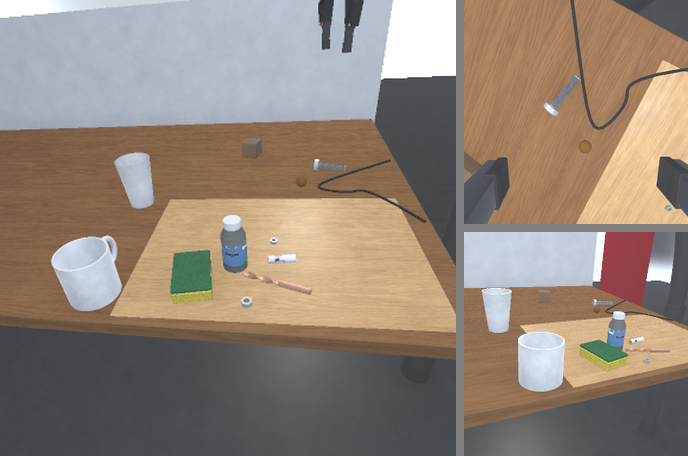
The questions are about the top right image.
For the fingers to line up with the ball located at <585, 147>, the hand should shift 3.1 cm to the right.
For the fingers to line up with the bolt located at <561, 97>, the hand should shift 1.4 cm to the left.
For the fingers to line up with the nut located at <669, 209>, the hand should shift 22.7 cm to the right.
Along where the gripper points, the separation between its tips and the ball located at <585, 147> is 26.7 cm.
The forward distance from the fingertips along the approach axis to the bolt located at <561, 97> is 27.1 cm.
Along the gripper's pointing direction, the nut located at <669, 209> lies ahead of the fingertips by 29.6 cm.
